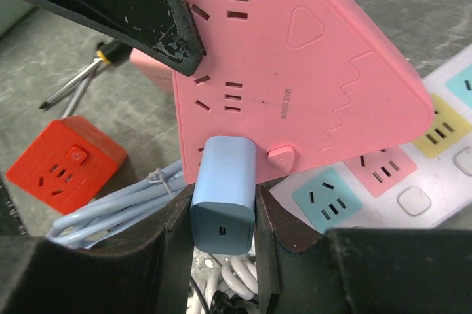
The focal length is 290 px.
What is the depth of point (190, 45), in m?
0.107
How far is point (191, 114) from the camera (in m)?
0.132
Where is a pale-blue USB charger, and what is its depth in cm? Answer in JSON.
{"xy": [223, 197], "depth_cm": 11.3}
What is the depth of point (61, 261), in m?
0.040
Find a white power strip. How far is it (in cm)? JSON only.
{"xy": [395, 188], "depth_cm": 17.9}
